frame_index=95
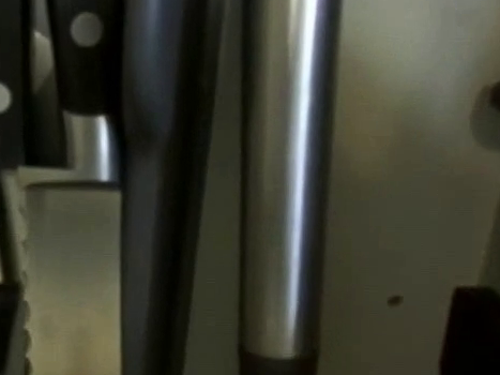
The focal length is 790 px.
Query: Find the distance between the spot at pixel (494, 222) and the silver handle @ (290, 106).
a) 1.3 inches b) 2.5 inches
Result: b) 2.5 inches
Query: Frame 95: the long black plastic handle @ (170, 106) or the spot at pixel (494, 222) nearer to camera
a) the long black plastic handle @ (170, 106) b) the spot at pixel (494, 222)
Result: a) the long black plastic handle @ (170, 106)
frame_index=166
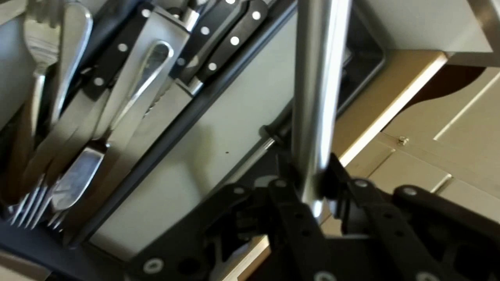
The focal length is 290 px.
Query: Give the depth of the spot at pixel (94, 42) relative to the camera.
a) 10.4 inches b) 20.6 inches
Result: a) 10.4 inches
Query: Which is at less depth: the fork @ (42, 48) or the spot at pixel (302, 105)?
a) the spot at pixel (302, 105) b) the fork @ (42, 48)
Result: a) the spot at pixel (302, 105)
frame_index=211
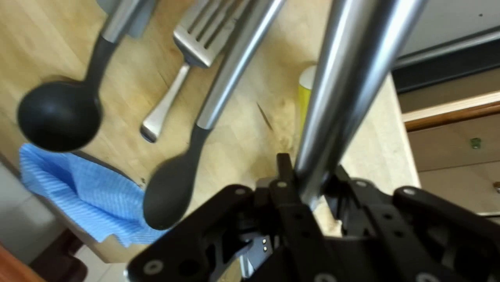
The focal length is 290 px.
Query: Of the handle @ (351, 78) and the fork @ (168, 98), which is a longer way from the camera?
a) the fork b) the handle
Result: a) the fork
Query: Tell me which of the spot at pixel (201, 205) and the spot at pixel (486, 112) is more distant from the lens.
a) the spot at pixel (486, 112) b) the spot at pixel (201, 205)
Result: a) the spot at pixel (486, 112)
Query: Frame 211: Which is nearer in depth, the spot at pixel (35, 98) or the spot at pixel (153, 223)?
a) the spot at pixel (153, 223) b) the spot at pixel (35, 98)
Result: b) the spot at pixel (35, 98)
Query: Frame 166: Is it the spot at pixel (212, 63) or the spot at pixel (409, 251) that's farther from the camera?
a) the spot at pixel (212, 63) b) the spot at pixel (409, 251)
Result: a) the spot at pixel (212, 63)
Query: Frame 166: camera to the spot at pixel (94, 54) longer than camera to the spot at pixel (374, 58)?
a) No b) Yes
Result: a) No
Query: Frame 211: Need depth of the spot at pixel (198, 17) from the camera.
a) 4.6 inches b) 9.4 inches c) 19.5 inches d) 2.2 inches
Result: b) 9.4 inches
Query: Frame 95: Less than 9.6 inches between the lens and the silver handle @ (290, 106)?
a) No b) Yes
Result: b) Yes
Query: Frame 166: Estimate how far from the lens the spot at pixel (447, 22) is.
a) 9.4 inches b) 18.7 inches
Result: a) 9.4 inches
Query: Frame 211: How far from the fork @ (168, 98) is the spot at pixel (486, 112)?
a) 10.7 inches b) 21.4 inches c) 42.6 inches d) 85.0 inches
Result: c) 42.6 inches
